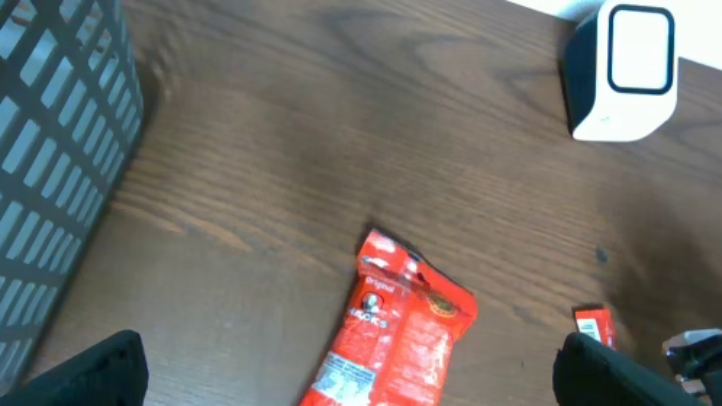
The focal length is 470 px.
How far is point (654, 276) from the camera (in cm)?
46.7
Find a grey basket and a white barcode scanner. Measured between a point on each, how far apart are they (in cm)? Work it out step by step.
Grey basket: pixel (13, 105), depth ~ 20.2 cm
White barcode scanner: pixel (619, 55), depth ~ 44.6 cm
Offset in the image plane ~ 41.5 cm
Depth offset = 44.6 - 20.2 = 24.4 cm
Distance = sqrt(offset in the image plane**2 + depth offset**2) = sqrt(41.5**2 + 24.4**2) = 48.1 cm
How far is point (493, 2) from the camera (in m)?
0.54
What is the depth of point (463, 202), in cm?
45.8
